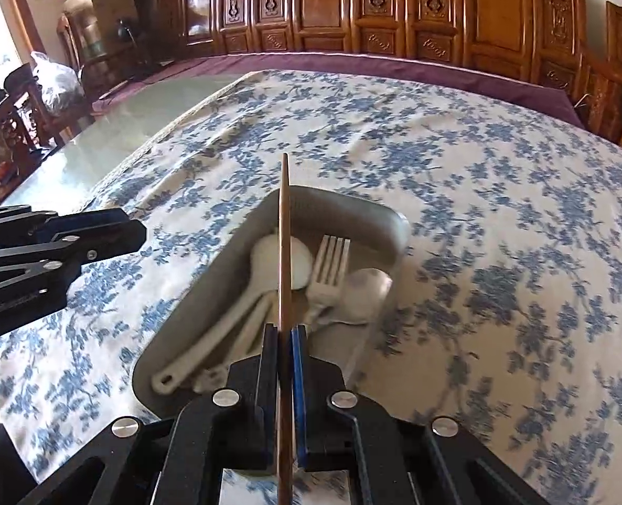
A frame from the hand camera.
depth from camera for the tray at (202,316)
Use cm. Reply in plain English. Roughly 22.7 cm.
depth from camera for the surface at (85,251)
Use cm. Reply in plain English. Roughly 12.6 cm.
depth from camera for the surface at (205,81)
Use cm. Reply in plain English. Roughly 70.4 cm.
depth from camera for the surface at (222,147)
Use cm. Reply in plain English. Roughly 44.4 cm.
